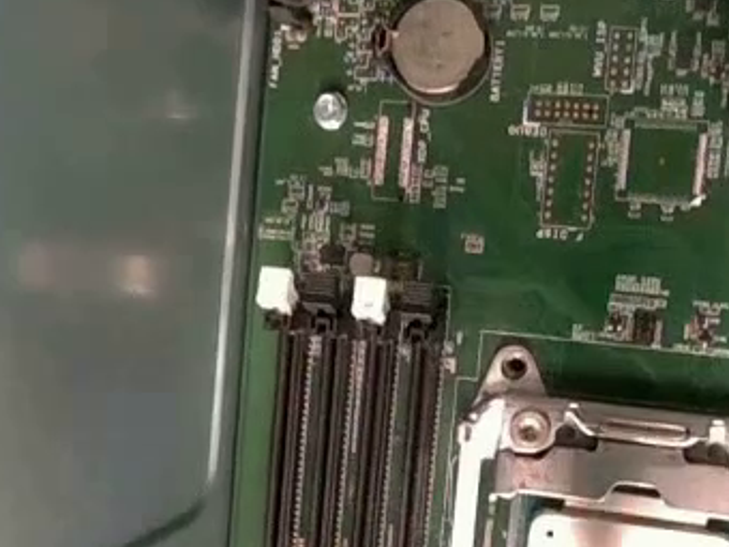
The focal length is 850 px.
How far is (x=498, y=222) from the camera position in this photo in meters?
0.181

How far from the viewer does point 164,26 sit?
15.9 cm

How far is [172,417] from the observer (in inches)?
6.77

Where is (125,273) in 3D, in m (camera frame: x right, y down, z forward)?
(-0.042, 0.000, 0.151)

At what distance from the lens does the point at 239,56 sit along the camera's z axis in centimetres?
18.9

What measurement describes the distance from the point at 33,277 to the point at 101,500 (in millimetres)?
45

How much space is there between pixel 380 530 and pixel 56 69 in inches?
4.47

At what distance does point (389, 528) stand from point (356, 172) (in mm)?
79

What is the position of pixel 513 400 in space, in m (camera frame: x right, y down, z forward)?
(0.031, 0.026, 0.175)

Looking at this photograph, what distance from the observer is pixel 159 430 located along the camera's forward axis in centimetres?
16.7

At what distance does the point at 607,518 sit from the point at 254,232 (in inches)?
3.90

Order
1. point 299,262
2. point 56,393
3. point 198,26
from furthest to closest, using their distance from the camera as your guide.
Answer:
point 299,262 → point 198,26 → point 56,393

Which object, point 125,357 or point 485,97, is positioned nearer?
point 125,357

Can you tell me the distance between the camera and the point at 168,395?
0.170m

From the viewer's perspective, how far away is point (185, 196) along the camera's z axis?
0.171 metres

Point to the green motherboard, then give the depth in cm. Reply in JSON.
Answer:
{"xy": [629, 174], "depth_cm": 17.4}

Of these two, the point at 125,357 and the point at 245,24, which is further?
the point at 245,24

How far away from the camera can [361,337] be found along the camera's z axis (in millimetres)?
183

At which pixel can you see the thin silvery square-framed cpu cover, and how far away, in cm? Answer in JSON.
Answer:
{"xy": [644, 449], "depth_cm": 16.6}
